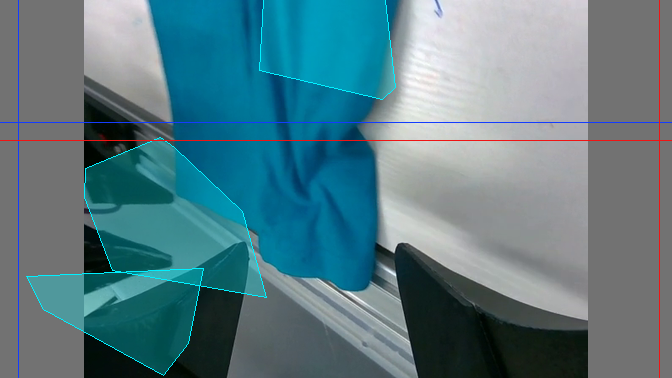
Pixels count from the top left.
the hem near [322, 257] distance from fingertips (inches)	3
